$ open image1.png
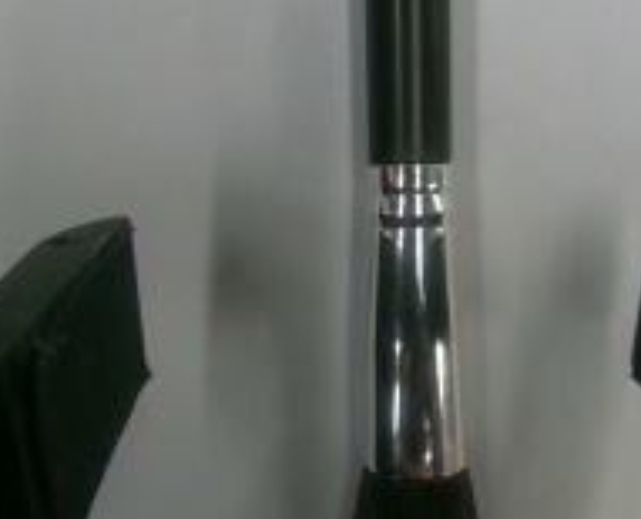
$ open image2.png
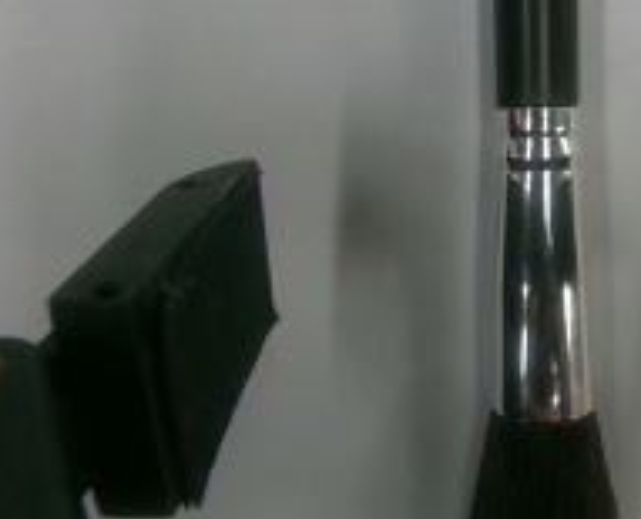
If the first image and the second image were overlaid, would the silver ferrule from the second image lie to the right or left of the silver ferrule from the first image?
right
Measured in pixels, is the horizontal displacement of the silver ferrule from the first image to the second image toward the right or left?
right
